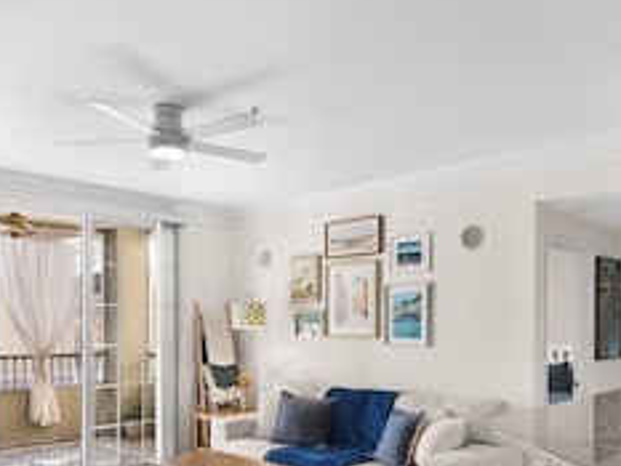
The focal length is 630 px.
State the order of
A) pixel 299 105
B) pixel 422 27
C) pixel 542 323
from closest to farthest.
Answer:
pixel 422 27 < pixel 299 105 < pixel 542 323

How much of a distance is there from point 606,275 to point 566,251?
905 mm

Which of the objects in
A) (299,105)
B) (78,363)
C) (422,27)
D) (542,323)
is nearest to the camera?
(422,27)

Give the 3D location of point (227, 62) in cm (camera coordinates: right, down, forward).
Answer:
(-37, -70, 289)

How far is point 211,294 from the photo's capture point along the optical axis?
6.26 meters

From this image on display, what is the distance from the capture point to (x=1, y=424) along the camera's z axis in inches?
228

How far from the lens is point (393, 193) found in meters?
5.19

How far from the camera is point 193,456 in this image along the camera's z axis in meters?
4.08

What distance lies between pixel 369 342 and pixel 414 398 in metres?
0.75

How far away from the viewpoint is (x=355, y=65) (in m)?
2.99

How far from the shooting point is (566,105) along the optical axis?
11.6 feet

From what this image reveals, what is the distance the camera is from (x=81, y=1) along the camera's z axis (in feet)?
7.78

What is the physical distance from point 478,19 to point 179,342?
4.21 metres

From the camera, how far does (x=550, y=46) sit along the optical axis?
2.84 meters

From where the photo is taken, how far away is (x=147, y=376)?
19.0 ft

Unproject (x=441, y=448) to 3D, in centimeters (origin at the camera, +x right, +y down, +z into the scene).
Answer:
(79, 134, 373)

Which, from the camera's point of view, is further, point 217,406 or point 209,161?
point 217,406

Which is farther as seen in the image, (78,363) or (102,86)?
(78,363)

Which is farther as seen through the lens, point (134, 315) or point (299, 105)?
point (134, 315)

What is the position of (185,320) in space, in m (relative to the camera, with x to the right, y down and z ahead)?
(-1.22, 0.89, 5.98)

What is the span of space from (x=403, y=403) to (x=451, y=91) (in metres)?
2.28

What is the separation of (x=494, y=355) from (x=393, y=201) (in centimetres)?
149

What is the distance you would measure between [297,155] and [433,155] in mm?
929
